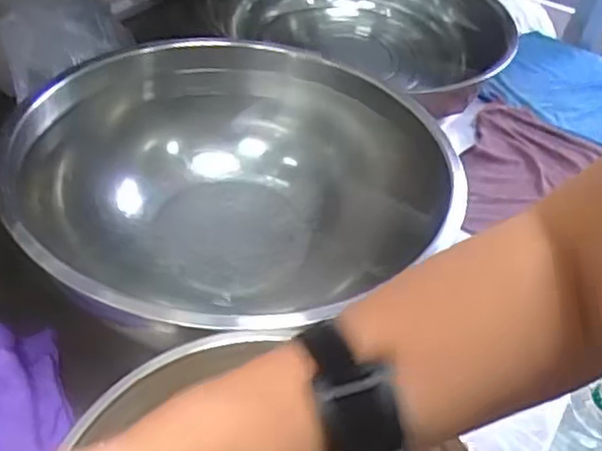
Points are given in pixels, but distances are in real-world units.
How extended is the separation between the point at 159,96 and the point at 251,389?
475 mm

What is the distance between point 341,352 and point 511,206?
1.902 feet

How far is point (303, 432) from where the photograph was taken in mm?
277

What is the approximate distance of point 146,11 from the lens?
3.571ft

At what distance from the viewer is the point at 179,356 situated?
42.7 cm

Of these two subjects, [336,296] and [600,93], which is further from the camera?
[600,93]

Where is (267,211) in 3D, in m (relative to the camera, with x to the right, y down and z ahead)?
(-0.032, -0.013, 0.639)

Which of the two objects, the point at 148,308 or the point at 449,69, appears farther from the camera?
the point at 449,69

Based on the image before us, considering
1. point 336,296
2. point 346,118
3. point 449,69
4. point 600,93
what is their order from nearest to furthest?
point 336,296 < point 346,118 < point 449,69 < point 600,93

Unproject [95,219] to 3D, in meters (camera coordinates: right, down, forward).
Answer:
(-0.173, -0.005, 0.573)

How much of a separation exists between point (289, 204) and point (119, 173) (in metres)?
0.156

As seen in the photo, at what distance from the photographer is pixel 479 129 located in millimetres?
924

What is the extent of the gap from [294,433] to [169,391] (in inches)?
6.59

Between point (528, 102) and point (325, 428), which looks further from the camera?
point (528, 102)

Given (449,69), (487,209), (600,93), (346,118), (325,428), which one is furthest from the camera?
(600,93)

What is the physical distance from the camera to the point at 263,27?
925mm

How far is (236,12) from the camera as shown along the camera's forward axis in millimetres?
902

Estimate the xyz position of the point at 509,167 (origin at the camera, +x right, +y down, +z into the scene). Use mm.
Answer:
(261, -73, 863)

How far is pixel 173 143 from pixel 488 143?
0.440m

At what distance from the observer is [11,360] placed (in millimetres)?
541

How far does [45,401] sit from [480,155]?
0.588 m

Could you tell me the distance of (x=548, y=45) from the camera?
1.098 m

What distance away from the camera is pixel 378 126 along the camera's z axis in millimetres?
678
